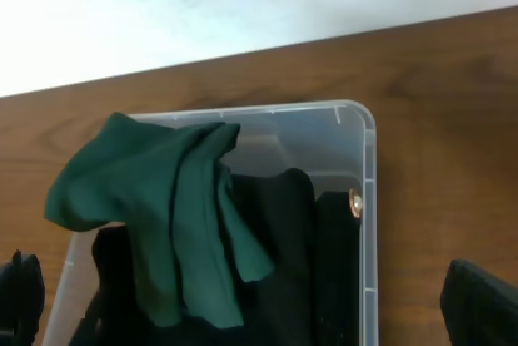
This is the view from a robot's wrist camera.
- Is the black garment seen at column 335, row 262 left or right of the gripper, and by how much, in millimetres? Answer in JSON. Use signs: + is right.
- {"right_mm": 72}
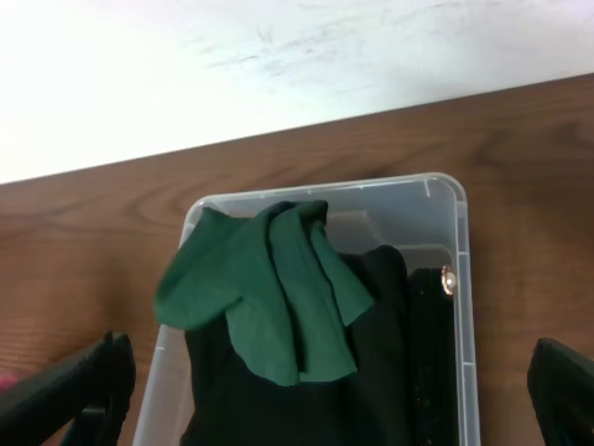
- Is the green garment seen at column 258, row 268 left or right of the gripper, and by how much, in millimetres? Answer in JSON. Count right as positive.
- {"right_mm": -60}
